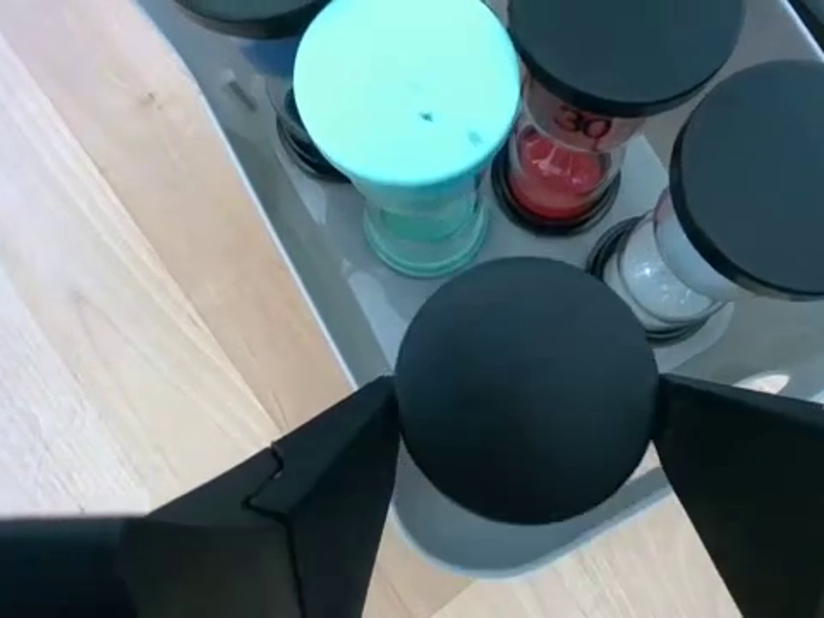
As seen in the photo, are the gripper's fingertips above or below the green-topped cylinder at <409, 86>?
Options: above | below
below
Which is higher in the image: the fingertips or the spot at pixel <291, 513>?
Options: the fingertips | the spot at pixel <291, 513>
the fingertips
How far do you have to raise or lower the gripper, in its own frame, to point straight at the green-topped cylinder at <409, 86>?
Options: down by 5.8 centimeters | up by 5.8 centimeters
up by 5.8 centimeters
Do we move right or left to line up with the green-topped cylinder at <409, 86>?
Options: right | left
left
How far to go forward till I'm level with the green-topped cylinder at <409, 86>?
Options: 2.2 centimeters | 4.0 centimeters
2.2 centimeters
